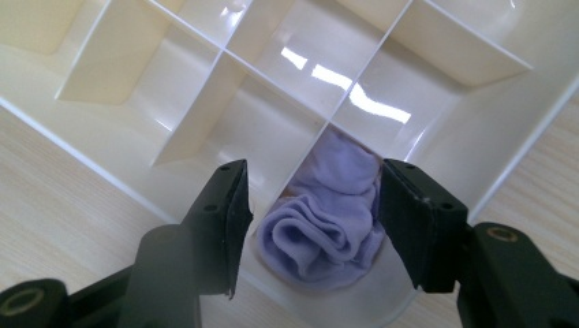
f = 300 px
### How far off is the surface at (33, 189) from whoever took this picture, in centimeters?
20.0

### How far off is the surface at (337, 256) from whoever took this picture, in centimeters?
12.8

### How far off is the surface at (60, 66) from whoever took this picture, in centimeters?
18.7

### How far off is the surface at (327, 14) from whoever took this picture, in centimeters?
17.3

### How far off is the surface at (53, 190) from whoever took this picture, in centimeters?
19.9

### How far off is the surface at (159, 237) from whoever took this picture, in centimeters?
6.8

